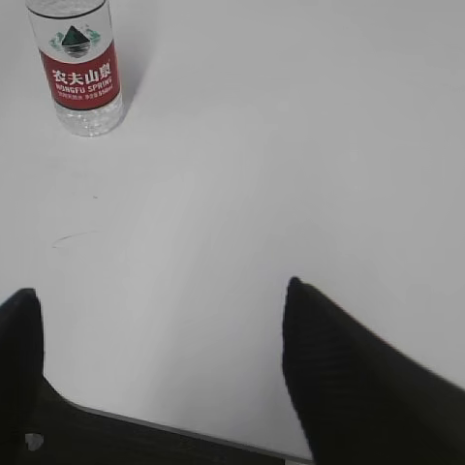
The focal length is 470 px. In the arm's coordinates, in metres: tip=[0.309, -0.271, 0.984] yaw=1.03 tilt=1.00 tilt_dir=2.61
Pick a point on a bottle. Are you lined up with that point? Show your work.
Bottle: pixel (79, 68)
Going straight down, the gripper lands at: (163, 446)
Gap right in the picture ≈ -0.062 m
Gap up in the picture ≈ 0.261 m
Picture right, in the arm's axes = (cos(yaw), sin(yaw)) = (cos(1.03), sin(1.03)) = (0.515, 0.857)
Picture up, in the arm's axes = (-sin(yaw), cos(yaw)) = (-0.857, 0.515)
Move = gap right × picture right + gap up × picture up = -0.062 × (0.515, 0.857) + 0.261 × (-0.857, 0.515) = (-0.256, 0.081) m
Target = tip + move = (0.309, -0.271) + (-0.256, 0.081) = (0.053, -0.190) m
Length of the move = √((-0.256)² + 0.081²) = 0.269 m
Lined up (within 0.02 m)? 0.269 ≥ 0.02, so no
